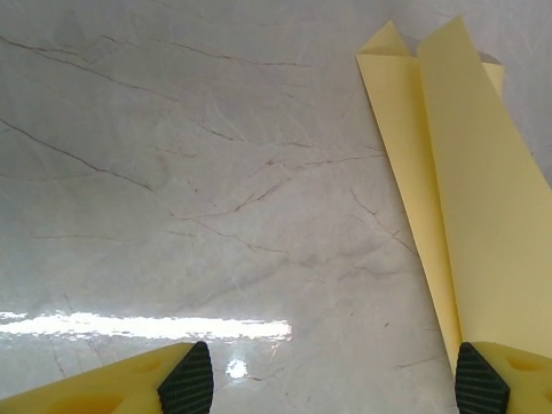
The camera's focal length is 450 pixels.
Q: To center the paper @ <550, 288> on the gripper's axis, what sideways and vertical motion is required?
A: right: 7.6cm; down: 2.5cm
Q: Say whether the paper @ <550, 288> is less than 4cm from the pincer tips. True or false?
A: false
